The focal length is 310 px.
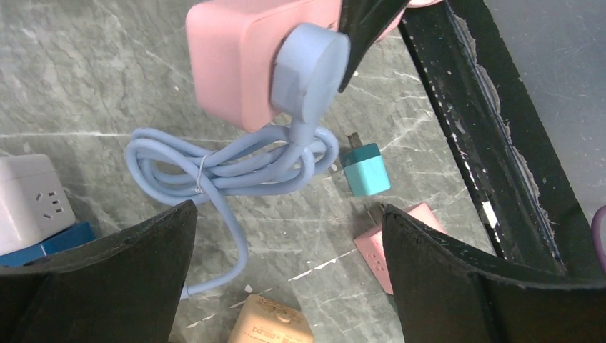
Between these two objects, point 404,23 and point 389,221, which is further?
point 404,23

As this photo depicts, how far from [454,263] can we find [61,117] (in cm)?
33.0

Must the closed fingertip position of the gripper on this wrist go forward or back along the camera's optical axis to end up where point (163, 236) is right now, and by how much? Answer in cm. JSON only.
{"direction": "back", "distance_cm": 3.9}

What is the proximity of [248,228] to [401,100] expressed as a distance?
21.2cm

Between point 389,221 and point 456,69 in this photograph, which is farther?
point 456,69

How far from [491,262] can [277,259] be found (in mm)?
231

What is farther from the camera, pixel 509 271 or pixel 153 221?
pixel 153 221

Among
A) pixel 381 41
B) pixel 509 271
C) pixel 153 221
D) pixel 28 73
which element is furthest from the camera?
pixel 381 41

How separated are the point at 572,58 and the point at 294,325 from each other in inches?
18.18

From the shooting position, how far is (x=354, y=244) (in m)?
0.308

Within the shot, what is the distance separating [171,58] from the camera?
0.299 meters

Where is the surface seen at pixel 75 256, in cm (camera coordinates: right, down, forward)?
(-6.0, 2.2, 8.0)

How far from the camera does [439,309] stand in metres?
0.087

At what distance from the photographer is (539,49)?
37.8 centimetres

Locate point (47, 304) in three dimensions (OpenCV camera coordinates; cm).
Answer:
(-5.1, 2.6, 6.1)

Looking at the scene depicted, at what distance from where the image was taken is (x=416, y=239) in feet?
0.340

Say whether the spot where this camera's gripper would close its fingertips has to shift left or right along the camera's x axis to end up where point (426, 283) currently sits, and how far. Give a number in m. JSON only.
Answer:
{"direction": "right", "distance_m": 0.045}

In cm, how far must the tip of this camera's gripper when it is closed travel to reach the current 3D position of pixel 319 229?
16.1

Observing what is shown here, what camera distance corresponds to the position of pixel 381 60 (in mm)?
341

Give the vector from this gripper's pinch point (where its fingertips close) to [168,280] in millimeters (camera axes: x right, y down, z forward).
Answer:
(-45, 23, -33)

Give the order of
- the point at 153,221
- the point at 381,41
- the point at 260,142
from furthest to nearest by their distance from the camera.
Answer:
the point at 381,41
the point at 260,142
the point at 153,221

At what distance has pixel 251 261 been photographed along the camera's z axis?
0.288 m

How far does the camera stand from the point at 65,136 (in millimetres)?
273

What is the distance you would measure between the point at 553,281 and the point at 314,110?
8.9 centimetres

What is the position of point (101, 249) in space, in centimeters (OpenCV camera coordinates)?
(-5.7, 2.2, 8.7)

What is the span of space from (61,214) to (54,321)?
0.201 metres

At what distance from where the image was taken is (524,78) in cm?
36.7
